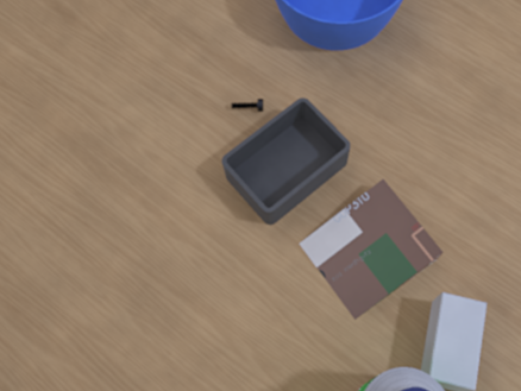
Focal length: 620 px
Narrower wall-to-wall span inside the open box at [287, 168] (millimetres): 56
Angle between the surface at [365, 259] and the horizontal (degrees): 15
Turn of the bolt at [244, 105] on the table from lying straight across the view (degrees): 0
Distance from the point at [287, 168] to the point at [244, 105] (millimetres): 71
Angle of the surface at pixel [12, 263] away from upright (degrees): 90
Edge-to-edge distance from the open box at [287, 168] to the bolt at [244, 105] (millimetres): 23
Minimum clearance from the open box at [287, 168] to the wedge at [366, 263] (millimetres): 26
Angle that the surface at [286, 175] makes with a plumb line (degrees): 90
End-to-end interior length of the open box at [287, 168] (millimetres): 85
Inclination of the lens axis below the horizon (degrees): 70
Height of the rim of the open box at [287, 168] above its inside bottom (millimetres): 31
